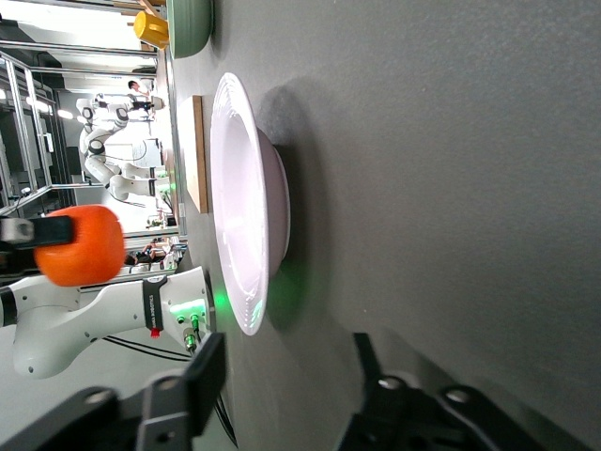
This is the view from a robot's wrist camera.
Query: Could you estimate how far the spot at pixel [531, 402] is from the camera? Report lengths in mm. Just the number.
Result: 105
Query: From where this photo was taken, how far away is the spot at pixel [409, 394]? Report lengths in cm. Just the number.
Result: 11.0
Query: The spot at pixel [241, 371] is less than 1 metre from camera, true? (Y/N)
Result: Y
